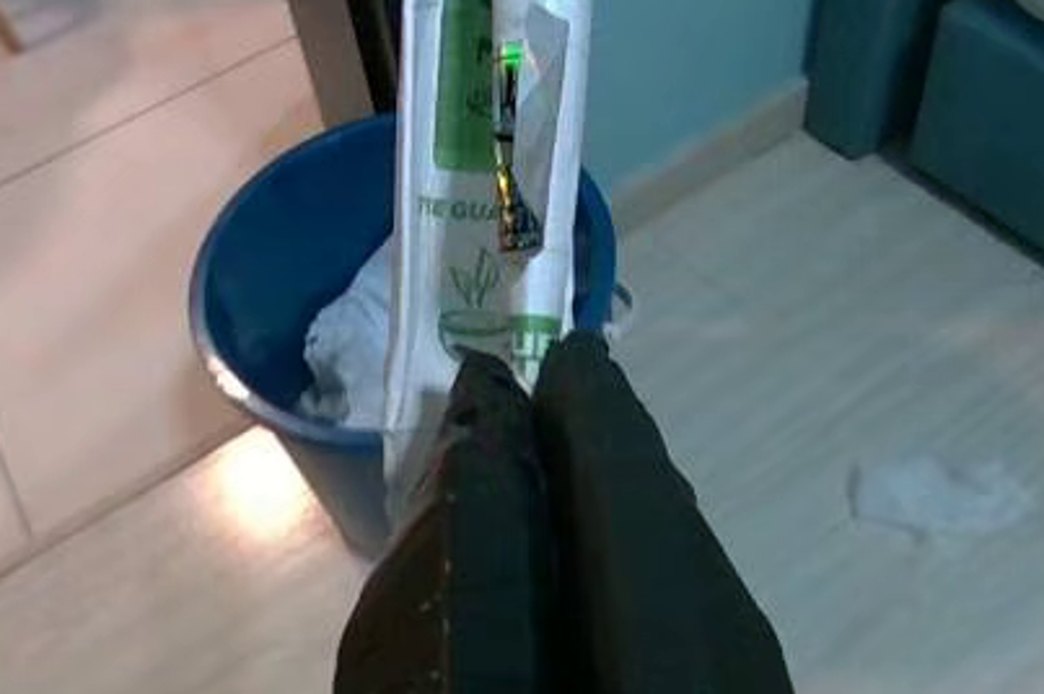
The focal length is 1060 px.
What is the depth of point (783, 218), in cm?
103.5
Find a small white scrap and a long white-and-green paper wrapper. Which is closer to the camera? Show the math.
Small white scrap: at (941, 490), depth: about 83.0 cm
Long white-and-green paper wrapper: at (498, 27), depth: about 12.3 cm
Compare the depths: 12.3 < 83.0
Closer to the camera: long white-and-green paper wrapper
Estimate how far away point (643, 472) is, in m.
0.077
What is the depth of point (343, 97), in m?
0.897
